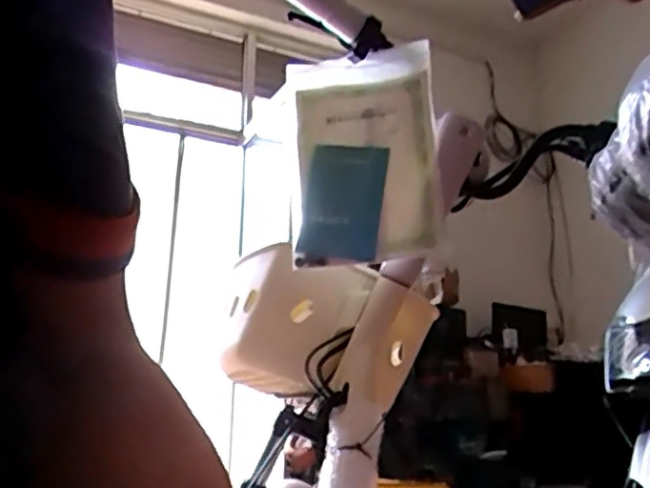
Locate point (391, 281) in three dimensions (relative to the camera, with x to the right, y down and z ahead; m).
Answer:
(0.098, 0.056, 0.990)

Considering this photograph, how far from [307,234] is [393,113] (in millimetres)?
223

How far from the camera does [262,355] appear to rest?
1034 mm

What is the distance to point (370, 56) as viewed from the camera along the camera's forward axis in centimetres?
103.0

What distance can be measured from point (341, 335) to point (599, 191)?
0.533 m

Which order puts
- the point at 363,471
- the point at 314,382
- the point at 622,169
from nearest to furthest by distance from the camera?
the point at 622,169, the point at 363,471, the point at 314,382

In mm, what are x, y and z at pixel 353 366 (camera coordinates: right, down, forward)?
(41, 178, 976)

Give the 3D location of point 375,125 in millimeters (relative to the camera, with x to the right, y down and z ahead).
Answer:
(76, -181, 1024)

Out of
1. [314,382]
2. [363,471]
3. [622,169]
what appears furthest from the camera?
[314,382]

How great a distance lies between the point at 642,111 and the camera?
47.6cm

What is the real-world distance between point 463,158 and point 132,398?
79.3cm

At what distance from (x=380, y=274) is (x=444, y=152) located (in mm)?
205

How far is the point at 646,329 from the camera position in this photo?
172.6 centimetres

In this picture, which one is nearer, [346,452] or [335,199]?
[346,452]

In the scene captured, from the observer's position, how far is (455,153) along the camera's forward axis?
38.96 inches

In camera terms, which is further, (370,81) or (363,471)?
(370,81)

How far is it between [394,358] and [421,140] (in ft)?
1.159

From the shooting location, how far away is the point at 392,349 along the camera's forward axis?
1.075 metres

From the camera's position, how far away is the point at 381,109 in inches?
40.13

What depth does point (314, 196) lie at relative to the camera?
1.019 metres

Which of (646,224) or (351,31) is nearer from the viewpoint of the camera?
(646,224)

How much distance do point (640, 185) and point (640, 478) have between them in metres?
1.261

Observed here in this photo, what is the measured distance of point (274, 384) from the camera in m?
1.022
